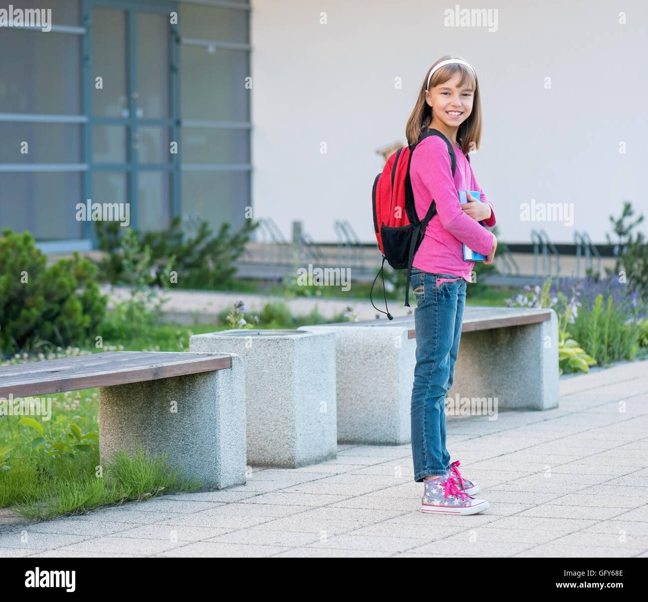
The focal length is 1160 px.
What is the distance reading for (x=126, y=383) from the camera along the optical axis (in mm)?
5949

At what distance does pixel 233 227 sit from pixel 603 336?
15368 millimetres

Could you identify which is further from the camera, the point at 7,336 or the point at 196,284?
the point at 196,284

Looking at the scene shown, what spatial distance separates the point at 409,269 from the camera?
206 inches

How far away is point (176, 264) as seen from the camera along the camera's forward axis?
1795cm

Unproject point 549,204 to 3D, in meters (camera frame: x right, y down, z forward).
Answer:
(4.12, -1.77, 21.22)

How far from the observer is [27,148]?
21453 millimetres

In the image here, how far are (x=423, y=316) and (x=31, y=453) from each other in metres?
2.52

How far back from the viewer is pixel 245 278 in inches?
803

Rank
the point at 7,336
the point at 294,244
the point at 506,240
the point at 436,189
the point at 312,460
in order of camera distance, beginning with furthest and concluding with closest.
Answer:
the point at 506,240 → the point at 294,244 → the point at 7,336 → the point at 312,460 → the point at 436,189

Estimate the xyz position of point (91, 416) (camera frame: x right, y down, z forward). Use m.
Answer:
(-1.63, 0.81, 8.10)

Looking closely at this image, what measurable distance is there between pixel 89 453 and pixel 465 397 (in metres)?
3.26

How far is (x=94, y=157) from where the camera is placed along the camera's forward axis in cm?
2253

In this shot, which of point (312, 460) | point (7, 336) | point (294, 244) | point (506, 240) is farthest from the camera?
point (506, 240)

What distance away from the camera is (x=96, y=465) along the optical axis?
6.13 m

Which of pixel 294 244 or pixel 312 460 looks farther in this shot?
pixel 294 244

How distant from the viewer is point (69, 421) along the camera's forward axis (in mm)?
7863

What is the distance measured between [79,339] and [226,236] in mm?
6366

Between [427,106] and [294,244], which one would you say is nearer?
[427,106]

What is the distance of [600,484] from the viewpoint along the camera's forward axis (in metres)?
5.91

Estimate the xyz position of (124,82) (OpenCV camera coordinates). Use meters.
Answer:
(-3.96, -4.32, 22.97)

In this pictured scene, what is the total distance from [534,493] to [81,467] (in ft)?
7.74
